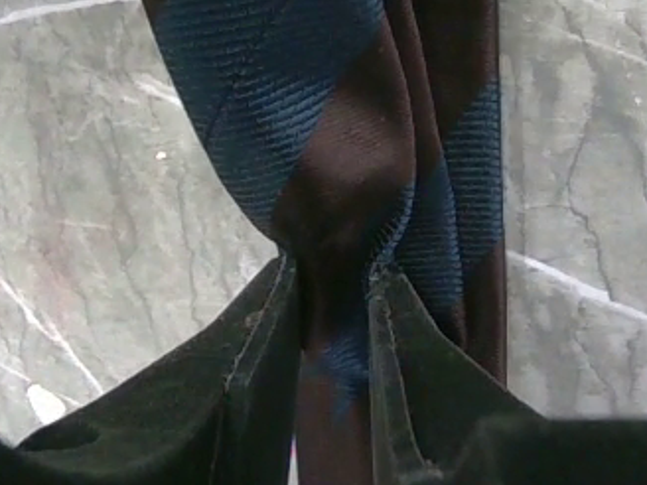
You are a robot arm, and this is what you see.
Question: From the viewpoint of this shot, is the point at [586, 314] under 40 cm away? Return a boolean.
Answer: true

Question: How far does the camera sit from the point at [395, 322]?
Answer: 11.2 cm

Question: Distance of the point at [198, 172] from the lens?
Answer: 17.5 cm

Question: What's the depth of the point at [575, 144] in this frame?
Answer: 14.8 cm

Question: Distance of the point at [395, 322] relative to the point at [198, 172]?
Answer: 7.6 cm

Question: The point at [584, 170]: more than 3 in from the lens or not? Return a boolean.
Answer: true

